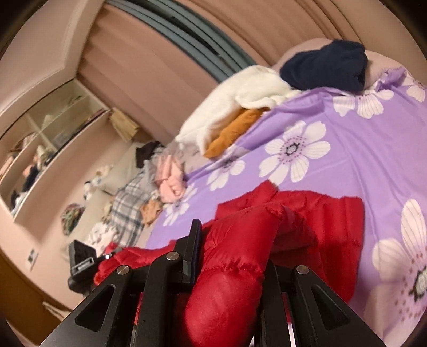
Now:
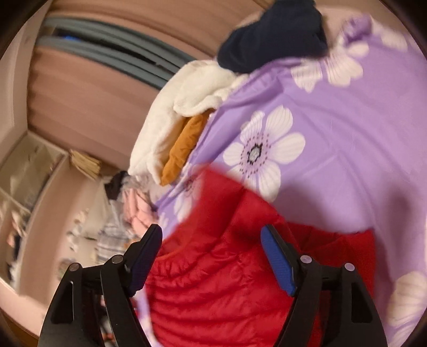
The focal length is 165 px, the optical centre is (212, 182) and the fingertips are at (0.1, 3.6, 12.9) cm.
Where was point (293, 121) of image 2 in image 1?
[325, 133]
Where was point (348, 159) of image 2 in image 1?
[355, 162]
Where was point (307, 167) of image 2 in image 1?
[328, 163]
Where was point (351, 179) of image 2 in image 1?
[354, 173]
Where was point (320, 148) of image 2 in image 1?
[339, 153]
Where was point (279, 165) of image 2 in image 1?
[308, 159]
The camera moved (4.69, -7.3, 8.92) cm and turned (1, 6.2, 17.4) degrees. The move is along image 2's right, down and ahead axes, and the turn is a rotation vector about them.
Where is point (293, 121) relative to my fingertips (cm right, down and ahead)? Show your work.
Same point in image 1: (325, 133)
Lens distortion: too large to triangulate
Estimated depth ≈ 23.7 cm
Right of the camera ≈ 13.5 cm
Down from the camera ≈ -10.1 cm
From the fingertips = (right, down, depth) − fingertips = (13.5, -10.1, 23.7) − (0.1, 3.6, 12.9) = (13.4, -13.7, 10.8) cm
Would closing now pinch that exact spot? no
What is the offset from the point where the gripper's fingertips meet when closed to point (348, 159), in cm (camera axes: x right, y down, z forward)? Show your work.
Same point in image 1: (355, 162)
Lens distortion: too large to triangulate
Estimated depth ≈ 13.7 cm
Right of the camera ≈ 15.4 cm
Down from the camera ≈ -2.6 cm
From the fingertips = (right, down, depth) − fingertips = (15.4, -2.6, 13.7) − (0.1, 3.6, 12.9) = (15.3, -6.2, 0.8) cm
Would closing now pinch that exact spot? no
